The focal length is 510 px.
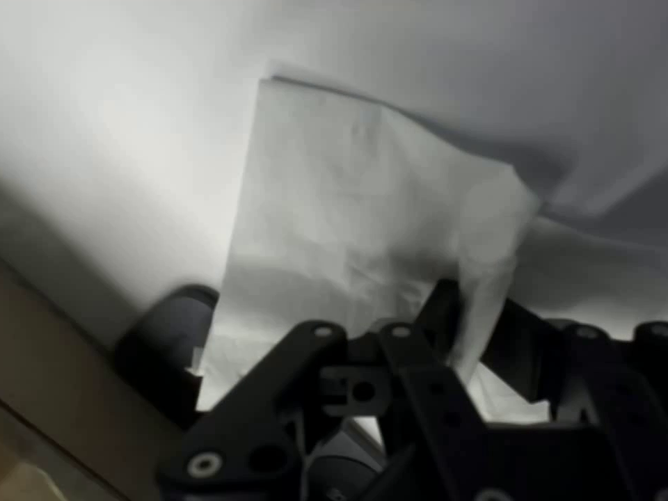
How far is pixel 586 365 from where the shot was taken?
0.101 metres

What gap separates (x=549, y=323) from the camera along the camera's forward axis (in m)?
0.133

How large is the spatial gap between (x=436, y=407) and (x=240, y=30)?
0.111m

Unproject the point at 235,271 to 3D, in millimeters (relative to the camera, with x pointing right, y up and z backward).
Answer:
(-32, -7, -168)

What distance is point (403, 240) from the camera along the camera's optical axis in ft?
0.515

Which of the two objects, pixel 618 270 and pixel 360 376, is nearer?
pixel 360 376

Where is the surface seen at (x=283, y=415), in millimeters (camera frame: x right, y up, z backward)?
(-10, -32, -98)

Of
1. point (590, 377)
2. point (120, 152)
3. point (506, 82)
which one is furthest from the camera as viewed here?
point (120, 152)

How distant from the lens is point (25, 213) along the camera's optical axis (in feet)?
0.569

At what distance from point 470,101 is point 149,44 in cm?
9.1

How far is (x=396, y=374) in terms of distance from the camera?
0.347 feet

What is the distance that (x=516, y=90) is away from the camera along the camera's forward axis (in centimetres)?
13.8

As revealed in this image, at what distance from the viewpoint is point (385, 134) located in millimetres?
146

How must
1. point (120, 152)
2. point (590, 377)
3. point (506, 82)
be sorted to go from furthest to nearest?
1. point (120, 152)
2. point (506, 82)
3. point (590, 377)

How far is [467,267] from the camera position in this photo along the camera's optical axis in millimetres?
156

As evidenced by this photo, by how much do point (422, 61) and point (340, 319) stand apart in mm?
84

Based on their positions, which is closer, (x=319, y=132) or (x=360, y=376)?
(x=360, y=376)

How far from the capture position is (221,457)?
87 millimetres

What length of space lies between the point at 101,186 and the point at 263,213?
0.173 ft

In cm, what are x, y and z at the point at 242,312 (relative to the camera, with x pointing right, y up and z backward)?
(-3.0, -2.1, -17.2)

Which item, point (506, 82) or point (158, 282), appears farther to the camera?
point (158, 282)

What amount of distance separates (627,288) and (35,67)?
0.189 meters

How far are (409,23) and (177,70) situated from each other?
0.067m
